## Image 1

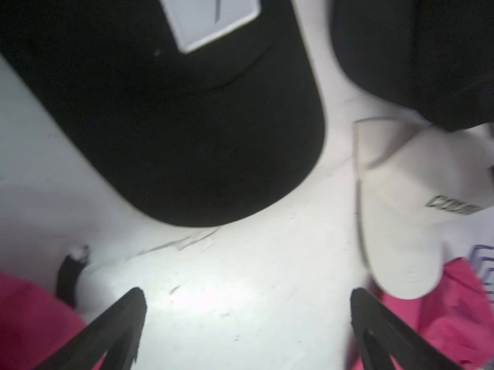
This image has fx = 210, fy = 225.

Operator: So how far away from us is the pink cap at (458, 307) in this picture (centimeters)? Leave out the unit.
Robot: 26.4
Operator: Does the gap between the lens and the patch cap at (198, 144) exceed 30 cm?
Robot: nope
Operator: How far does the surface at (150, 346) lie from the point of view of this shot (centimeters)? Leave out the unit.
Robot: 13.9
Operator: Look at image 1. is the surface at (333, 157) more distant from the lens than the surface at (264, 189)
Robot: yep
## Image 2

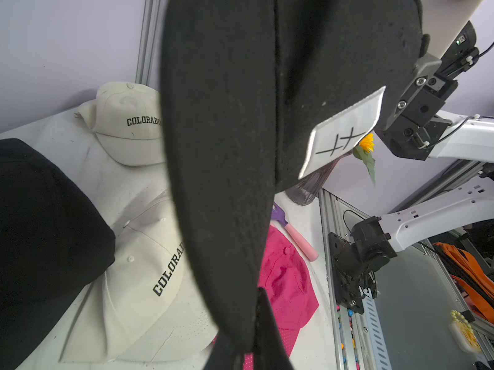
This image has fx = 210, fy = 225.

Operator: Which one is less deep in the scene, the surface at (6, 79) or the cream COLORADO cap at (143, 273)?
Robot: cream COLORADO cap at (143, 273)
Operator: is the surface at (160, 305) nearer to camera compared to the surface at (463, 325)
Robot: yep
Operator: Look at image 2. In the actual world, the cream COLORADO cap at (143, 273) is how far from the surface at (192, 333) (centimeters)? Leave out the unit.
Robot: 11.2
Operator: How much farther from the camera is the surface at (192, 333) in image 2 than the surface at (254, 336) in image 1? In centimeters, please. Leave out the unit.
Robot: 13.4
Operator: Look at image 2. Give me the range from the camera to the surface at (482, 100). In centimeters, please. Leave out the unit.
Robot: 54.1
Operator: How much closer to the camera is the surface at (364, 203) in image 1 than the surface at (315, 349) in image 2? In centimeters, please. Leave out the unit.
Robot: 15.6
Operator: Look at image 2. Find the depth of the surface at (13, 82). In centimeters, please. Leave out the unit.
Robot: 37.8
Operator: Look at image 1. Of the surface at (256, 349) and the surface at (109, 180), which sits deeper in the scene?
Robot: surface at (256, 349)
